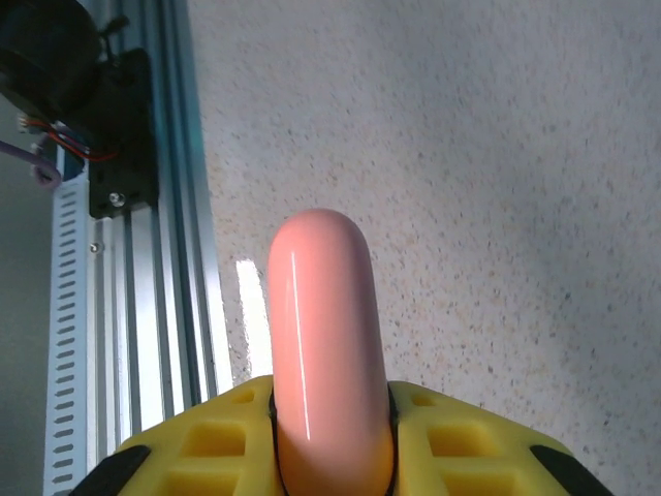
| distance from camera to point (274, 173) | 37 cm |
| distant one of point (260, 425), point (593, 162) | point (593, 162) |
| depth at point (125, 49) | 47 cm |
